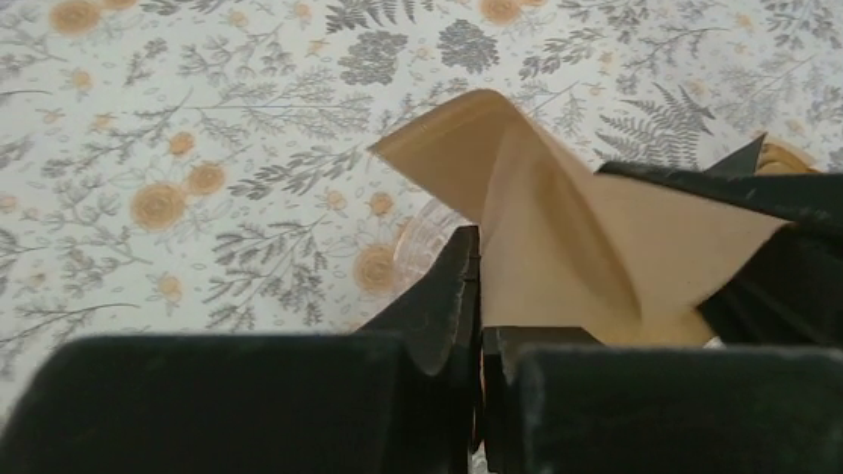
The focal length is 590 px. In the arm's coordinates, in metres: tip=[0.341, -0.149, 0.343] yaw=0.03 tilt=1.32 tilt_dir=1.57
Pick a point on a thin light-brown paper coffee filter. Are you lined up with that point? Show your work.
Thin light-brown paper coffee filter: at (606, 237)
Spot straight below the gripper: (414, 381)
Error right in the image ≈ 0.024 m
Error up in the image ≈ -0.006 m (measured in the arm's xy plane; from this camera angle, the point appears above the landing spot)
Image right, in the arm's axes = (cos(yaw), sin(yaw)) = (cos(0.03), sin(0.03)) = (1.000, 0.030)
Image up, in the arm's axes = (-sin(yaw), cos(yaw)) = (-0.030, 1.000)
Move = error right · image right + error up · image up = 0.024 · (1.000, 0.030) + (-0.006) · (-0.030, 1.000) = (0.024, -0.005) m
New position = tip + move = (0.341, -0.149) + (0.024, -0.005) = (0.365, -0.154) m
Length of the move = √(0.024² + (-0.005)²) = 0.025 m
Lined up (within 0.02 m)? 0.025 ≥ 0.02, so no
